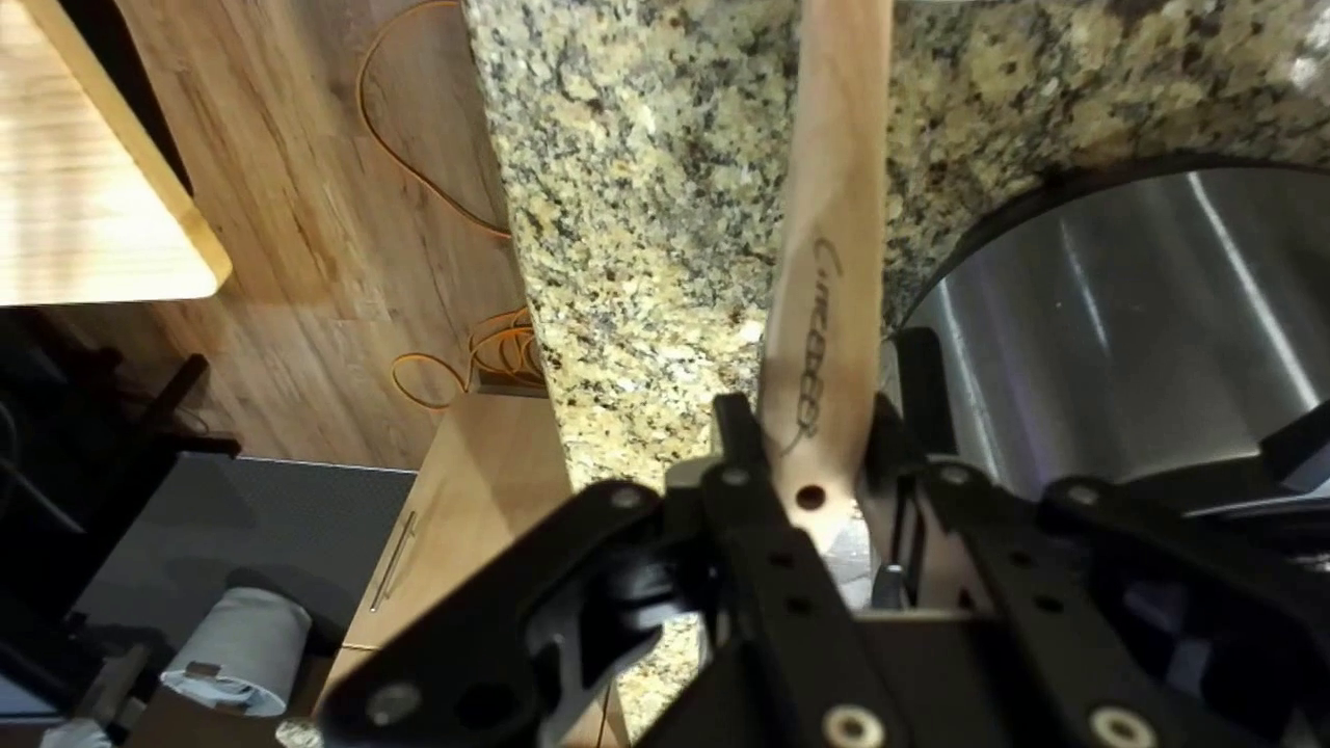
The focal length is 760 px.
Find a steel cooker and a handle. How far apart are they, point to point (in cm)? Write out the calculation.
Steel cooker: at (1133, 331), depth ≈ 25.6 cm
Handle: at (836, 207), depth ≈ 14.6 cm
Difference in the image plane ≈ 12.5 cm
Depth difference = 25.6 − 14.6 = 11.0 cm
Distance = √(difference in the image plane² + depth difference²) = √(12.5² + 11.0²) = 16.7 cm
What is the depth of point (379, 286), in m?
1.69
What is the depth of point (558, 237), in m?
0.41
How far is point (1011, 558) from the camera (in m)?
0.10
